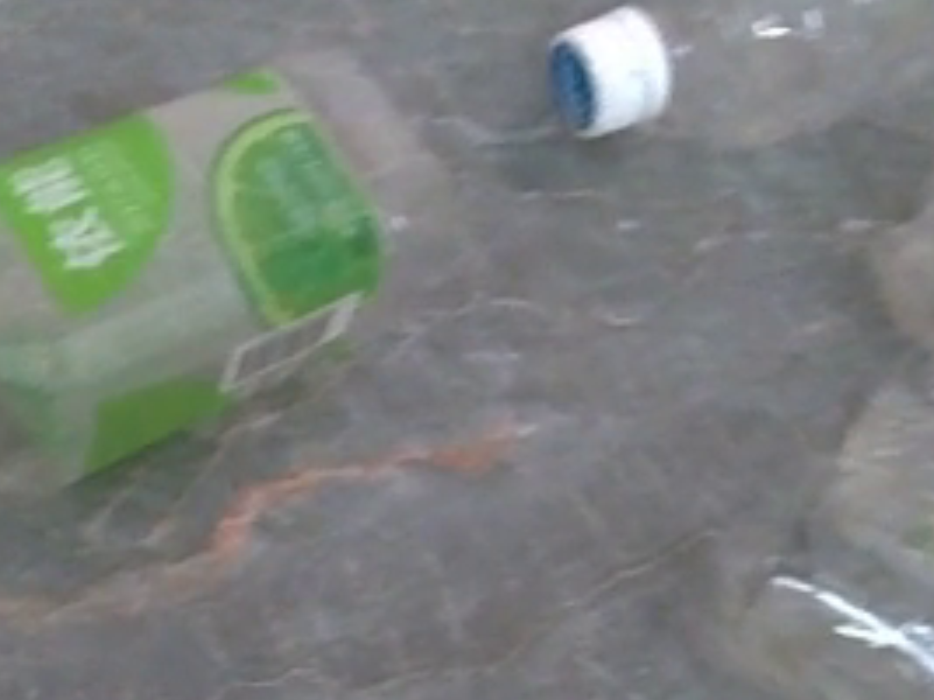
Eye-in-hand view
Distance between the green-labelled bottle at (82, 299) and the blue-rimmed cap at (617, 71) please
Measure in cm. -> 18.2 centimeters
What's the grasp width for the blue-rimmed cap (cm)? -> 3.2 centimeters
